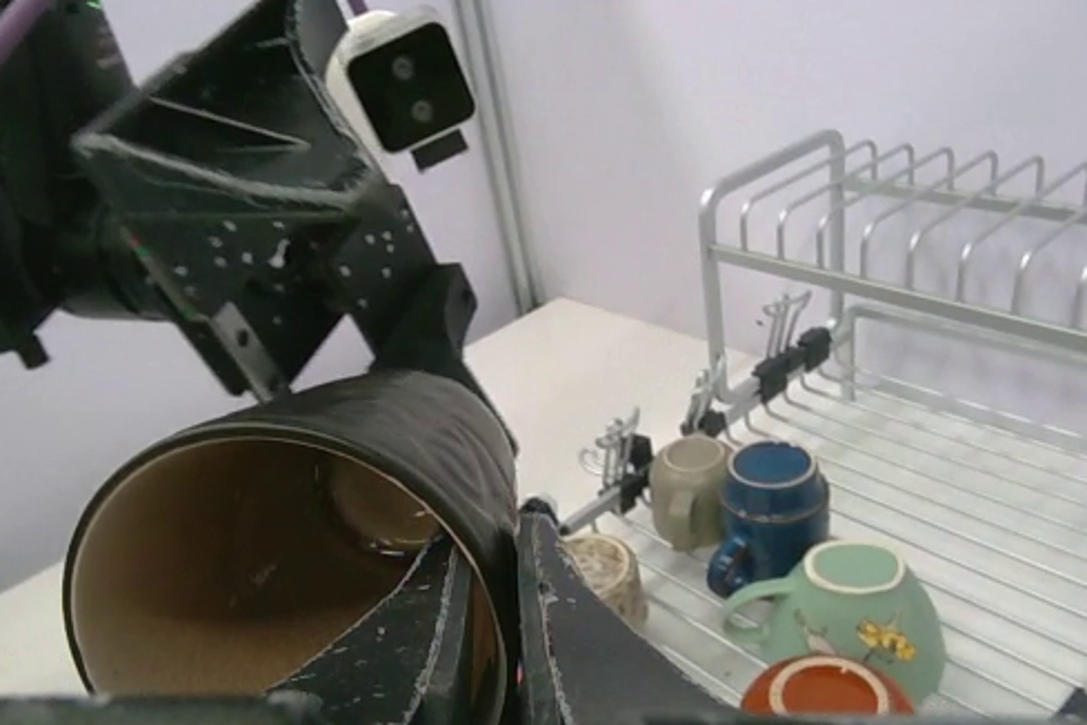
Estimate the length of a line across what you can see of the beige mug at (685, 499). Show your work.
Actual span: about 7.8 cm
Edge pixels: (680, 550), (692, 435)
Apparent span = sqrt((692 - 680)^2 + (550 - 435)^2) = 116 px
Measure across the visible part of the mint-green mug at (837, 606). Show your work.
Actual span: about 9.6 cm
Edge pixels: (754, 583), (940, 635)
Apparent span = sqrt((940 - 754)^2 + (635 - 583)^2) = 193 px
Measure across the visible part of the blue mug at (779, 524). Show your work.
Actual span: about 6.0 cm
Edge pixels: (722, 513), (827, 533)
Apparent span = sqrt((827 - 722)^2 + (533 - 513)^2) = 107 px
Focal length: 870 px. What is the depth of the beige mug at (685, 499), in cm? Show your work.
Distance from the camera = focal length * actual span / apparent span = 870 * 7.8 / 116 = 58.5 cm
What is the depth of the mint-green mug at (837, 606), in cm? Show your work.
Distance from the camera = focal length * actual span / apparent span = 870 * 9.6 / 193 = 43.3 cm
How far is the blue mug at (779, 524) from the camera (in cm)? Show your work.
Distance from the camera = focal length * actual span / apparent span = 870 * 6.0 / 107 = 48.8 cm
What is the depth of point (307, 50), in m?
0.24
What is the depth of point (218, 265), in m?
0.25
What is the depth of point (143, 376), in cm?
83.2
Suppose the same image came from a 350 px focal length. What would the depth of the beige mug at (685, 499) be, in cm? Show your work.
Distance from the camera = focal length * actual span / apparent span = 350 * 7.8 / 116 = 23.5 cm
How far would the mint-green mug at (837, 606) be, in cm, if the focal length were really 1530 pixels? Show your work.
Distance from the camera = focal length * actual span / apparent span = 1530 * 9.6 / 193 = 76.1 cm
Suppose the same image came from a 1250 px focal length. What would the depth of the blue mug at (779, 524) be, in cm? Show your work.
Distance from the camera = focal length * actual span / apparent span = 1250 * 6.0 / 107 = 70.1 cm
